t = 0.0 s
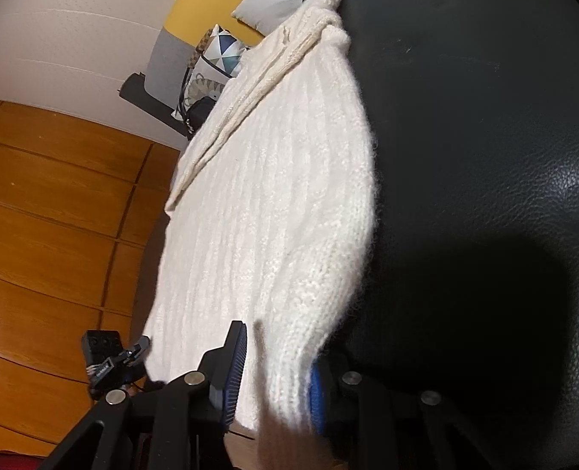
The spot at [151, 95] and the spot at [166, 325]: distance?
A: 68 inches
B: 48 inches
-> B
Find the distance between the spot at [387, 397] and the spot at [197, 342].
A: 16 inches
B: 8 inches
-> B
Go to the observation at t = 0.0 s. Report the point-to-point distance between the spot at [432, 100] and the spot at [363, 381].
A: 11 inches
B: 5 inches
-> B
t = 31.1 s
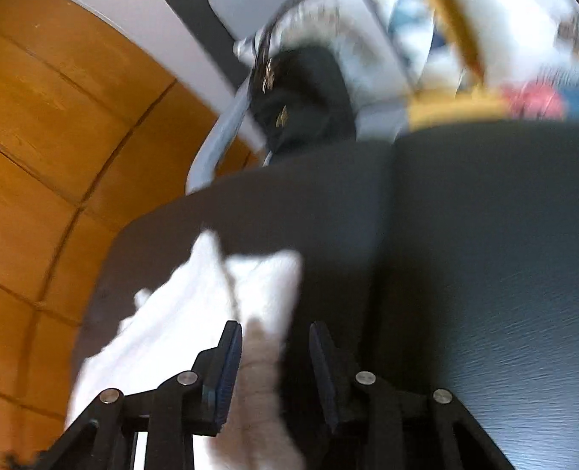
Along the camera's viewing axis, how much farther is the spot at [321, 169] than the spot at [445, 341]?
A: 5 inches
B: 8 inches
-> A
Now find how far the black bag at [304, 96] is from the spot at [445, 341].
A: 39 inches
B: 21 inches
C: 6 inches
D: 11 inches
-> B
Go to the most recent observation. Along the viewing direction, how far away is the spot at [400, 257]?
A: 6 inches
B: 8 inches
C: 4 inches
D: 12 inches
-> A
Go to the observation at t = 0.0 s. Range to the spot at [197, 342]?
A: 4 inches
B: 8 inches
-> B
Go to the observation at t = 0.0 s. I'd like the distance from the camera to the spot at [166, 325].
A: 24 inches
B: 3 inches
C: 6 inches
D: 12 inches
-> D
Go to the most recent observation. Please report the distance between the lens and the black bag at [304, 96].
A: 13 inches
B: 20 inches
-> B
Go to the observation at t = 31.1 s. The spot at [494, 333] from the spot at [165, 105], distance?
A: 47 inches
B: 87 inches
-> A
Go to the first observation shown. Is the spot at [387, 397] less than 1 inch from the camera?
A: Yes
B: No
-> B
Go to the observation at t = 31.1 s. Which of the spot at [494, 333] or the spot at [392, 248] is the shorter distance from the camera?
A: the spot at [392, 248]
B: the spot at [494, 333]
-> B
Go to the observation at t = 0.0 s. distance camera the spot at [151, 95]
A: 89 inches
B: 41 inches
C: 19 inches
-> B
